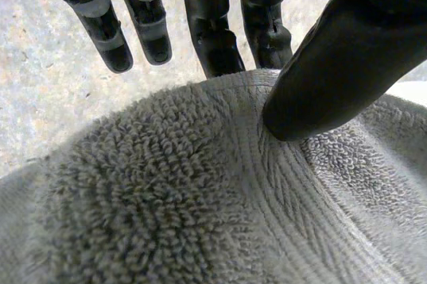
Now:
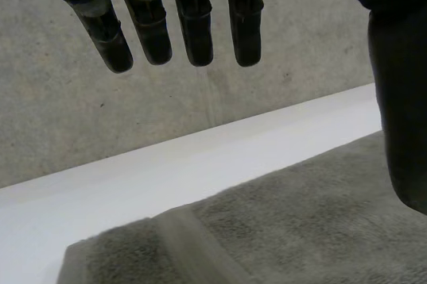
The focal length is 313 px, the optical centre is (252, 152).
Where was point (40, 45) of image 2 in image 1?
[17, 19]
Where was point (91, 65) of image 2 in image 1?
[77, 48]
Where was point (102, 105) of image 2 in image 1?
[87, 94]
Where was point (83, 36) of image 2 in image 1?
[70, 14]
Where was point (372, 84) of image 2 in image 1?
hidden
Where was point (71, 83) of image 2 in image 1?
[53, 67]
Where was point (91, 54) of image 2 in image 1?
[78, 35]
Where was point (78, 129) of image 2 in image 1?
[58, 121]
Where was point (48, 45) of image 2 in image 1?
[26, 20]
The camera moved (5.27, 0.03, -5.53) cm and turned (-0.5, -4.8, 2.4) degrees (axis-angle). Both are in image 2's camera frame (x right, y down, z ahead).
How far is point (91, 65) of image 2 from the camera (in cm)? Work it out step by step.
Match in image 1: (77, 48)
Lens distortion: small
Without the rotation = (77, 48) rotated by (0.5, 4.8, -2.4) degrees = (106, 56)
Disparity in x = 106 − 91 = 15 px
Pixels from centre = 106 − 252 = -146 px
Depth = (focal length × move right − pixels from centre × move ahead) ÷ disparity = (313 × 5.27 − (-146) × (-5.53)) ÷ 15 = (1649.51 − 807.38) ÷ 15 = 842.13 ÷ 15 = 56.1 cm
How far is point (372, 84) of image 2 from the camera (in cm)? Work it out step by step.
Match in image 1: hidden, so can't triangulate
Estimated depth ≈ 88.4 cm
